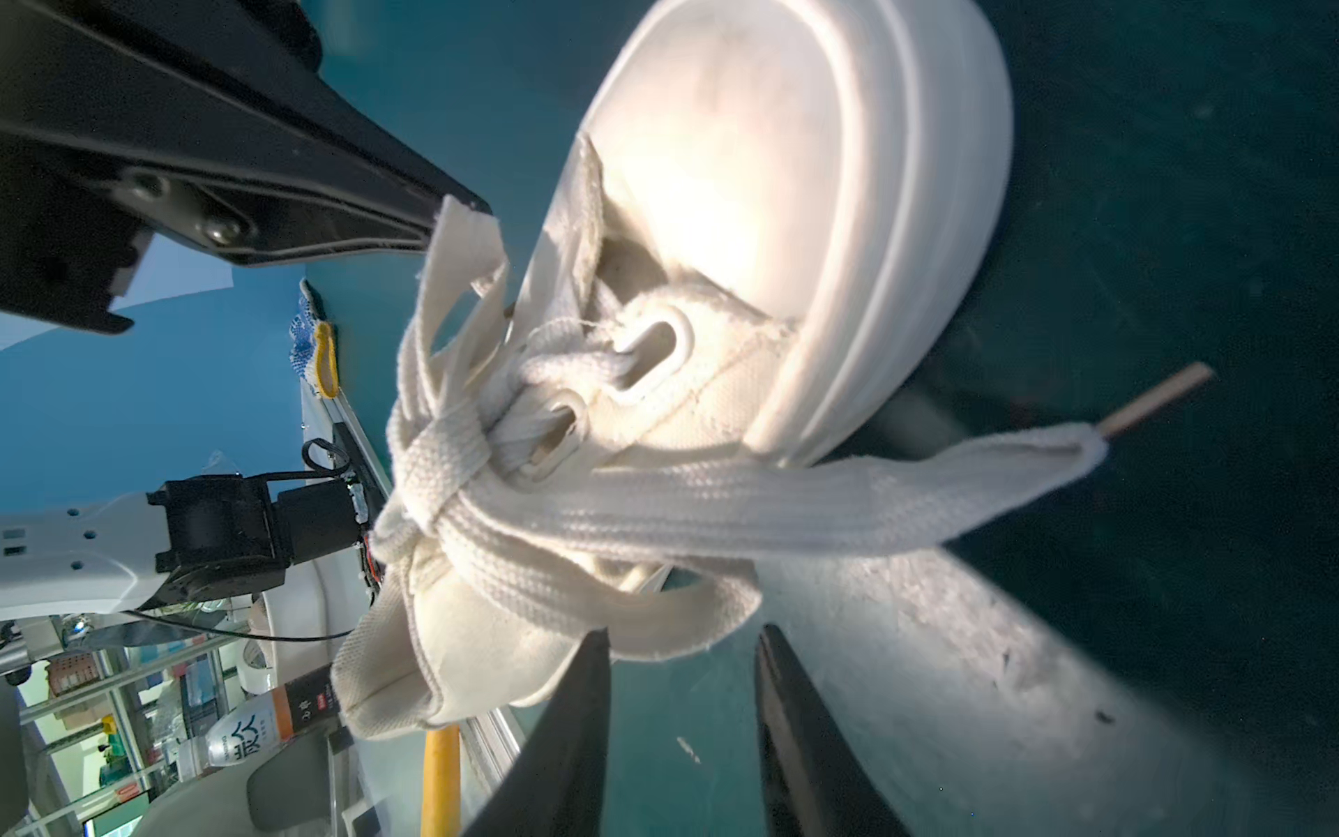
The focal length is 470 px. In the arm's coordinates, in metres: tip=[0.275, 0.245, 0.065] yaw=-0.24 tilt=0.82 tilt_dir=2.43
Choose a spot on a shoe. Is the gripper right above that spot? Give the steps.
Shoe: at (774, 210)
Going straight down, the gripper lands at: (698, 630)
Offset right in the image ≈ 0.020 m
Offset up in the image ≈ 0.078 m
Image right, in the arm's axes = (cos(yaw), sin(yaw)) = (cos(-0.24), sin(-0.24)) = (0.971, -0.238)
Image up, in the arm's axes = (-sin(yaw), cos(yaw)) = (0.238, 0.971)
Move = offset right * image right + offset up * image up = 0.020 * (0.971, -0.238) + 0.078 * (0.238, 0.971) = (0.038, 0.071) m
Target = tip + move = (0.275, 0.245) + (0.038, 0.071) = (0.313, 0.316) m
Distance to move = sqrt(0.038^2 + 0.071^2) = 0.081 m
Lined up (within 0.02 m)? 0.081 >= 0.02, so no
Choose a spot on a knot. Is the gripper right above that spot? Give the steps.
Knot: at (443, 457)
Going straight down, the gripper lands at: (698, 630)
Offset right in the image ≈ -0.038 m
Offset up in the image ≈ 0.036 m
Image right, in the arm's axes = (cos(yaw), sin(yaw)) = (cos(-0.24), sin(-0.24)) = (0.971, -0.238)
Image up, in the arm's axes = (-sin(yaw), cos(yaw)) = (0.238, 0.971)
Move = offset right * image right + offset up * image up = -0.038 * (0.971, -0.238) + 0.036 * (0.238, 0.971) = (-0.028, 0.044) m
Target = tip + move = (0.275, 0.245) + (-0.028, 0.044) = (0.247, 0.289) m
Distance to move = sqrt((-0.028)^2 + 0.044^2) = 0.052 m
Lined up (within 0.02 m)? 0.052 >= 0.02, so no
